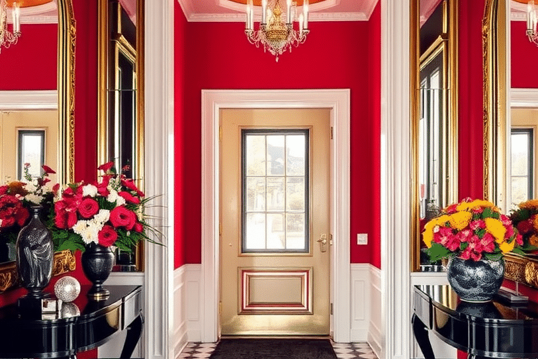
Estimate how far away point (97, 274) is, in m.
4.41
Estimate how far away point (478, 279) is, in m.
3.67
